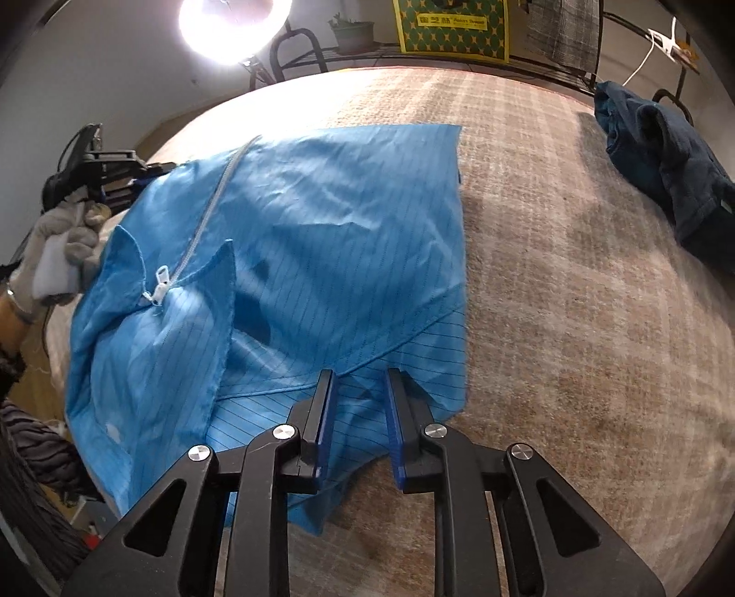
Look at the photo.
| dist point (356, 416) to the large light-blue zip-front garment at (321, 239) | 7.8 cm |
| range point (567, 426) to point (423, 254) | 10.5 cm |
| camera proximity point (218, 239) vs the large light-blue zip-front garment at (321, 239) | The large light-blue zip-front garment at (321, 239) |
